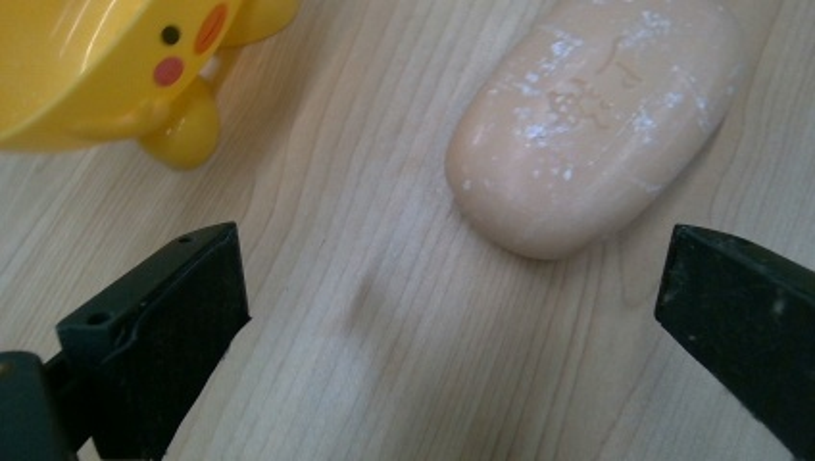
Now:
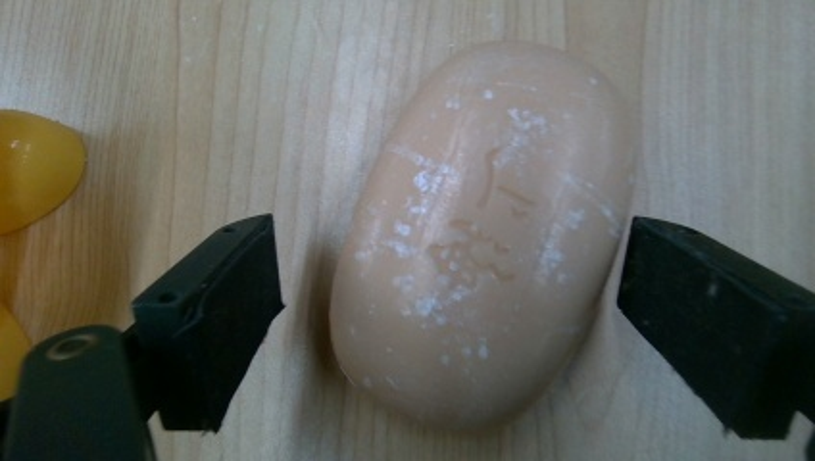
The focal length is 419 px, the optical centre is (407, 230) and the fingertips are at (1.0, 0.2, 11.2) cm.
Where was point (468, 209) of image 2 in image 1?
[587, 73]
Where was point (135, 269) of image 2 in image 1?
[306, 92]
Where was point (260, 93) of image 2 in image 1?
out of view
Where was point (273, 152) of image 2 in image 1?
[437, 33]
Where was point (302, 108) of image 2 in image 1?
[468, 8]
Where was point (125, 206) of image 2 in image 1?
[315, 46]
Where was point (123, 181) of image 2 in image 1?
[319, 29]
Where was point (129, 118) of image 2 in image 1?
out of view
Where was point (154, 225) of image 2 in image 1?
[331, 65]
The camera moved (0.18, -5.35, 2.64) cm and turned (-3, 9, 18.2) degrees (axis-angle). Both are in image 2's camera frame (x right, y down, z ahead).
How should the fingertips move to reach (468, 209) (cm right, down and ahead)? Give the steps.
In image 1: (587, 73)
Lens distortion: small
Corrected for the turn = (587, 73) rotated by (3, -9, -18.2) degrees = (459, 18)
Parallax in y = 18 - 209 = -191 px
Pixels from centre = 18 - 230 = -212 px
Depth = (focal length * move down - pixels from centre * move ahead) / parallax = (419 * (-5.35) - (-212) * 2.64) / (-191) = (-2241.65 - (-559.68)) / (-191) = -1681.97 / (-191) = 8.8 cm
Right of the camera = (x - centre x) * depth / focal length = (468 - 407) * 8.8 / 419 = 1.3 cm
Down from the camera = (y - centre y) * depth / focal length = (209 - 230) * 8.8 / 419 = -0.4 cm
From the fingertips = (right, down, depth) - fingertips = (1.3, -0.4, 8.8) - (1.0, 0.2, 11.2) = (0.3, -0.6, -2.4) cm
Would the fingertips close on that exact spot? maybe
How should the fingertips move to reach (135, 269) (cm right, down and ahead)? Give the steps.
In image 1: (306, 92)
Lens distortion: small
Corrected for the turn = (306, 92) rotated by (3, -9, -18.2) degrees = (186, 111)
Parallax in y = 111 - 269 = -158 px
Pixels from centre = 111 - 230 = -119 px
Depth = (focal length * move down - pixels from centre * move ahead) / parallax = (419 * (-5.35) - (-119) * 2.64) / (-158) = (-2241.65 - (-314.16)) / (-158) = -1927.49 / (-158) = 12.2 cm
Right of the camera = (x - centre x) * depth / focal length = (135 - 407) * 12.2 / 419 = -7.9 cm
Down from the camera = (y - centre y) * depth / focal length = (269 - 230) * 12.2 / 419 = 1.1 cm
From the fingertips = (right, down, depth) - fingertips = (-7.9, 1.1, 12.2) - (1.0, 0.2, 11.2) = (-8.9, 0.9, 1.0) cm
Would the fingertips close on that exact spot? no
